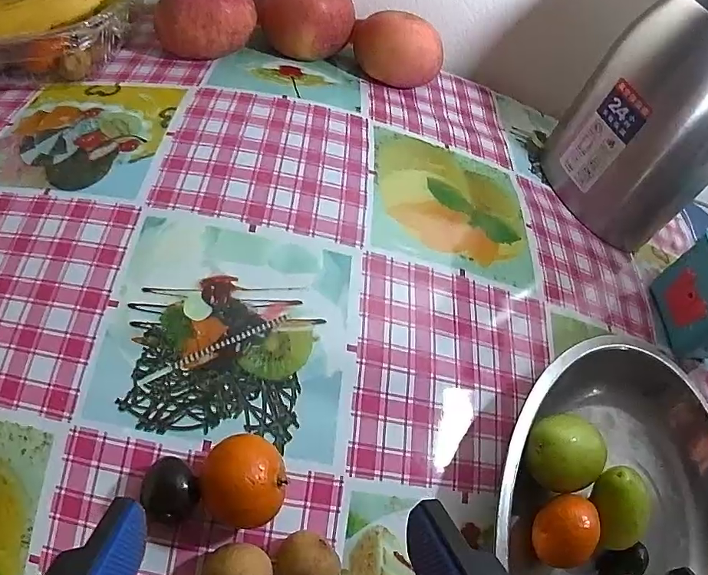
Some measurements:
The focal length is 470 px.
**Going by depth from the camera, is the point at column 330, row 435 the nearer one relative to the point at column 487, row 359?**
yep

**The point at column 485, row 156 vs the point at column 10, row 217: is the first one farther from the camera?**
yep

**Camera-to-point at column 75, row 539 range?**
That's 144 mm.

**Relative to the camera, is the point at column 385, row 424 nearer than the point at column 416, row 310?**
yep

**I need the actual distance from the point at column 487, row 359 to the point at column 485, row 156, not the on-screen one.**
I get 181 mm.

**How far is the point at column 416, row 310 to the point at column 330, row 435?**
About 85 mm, straight-line.

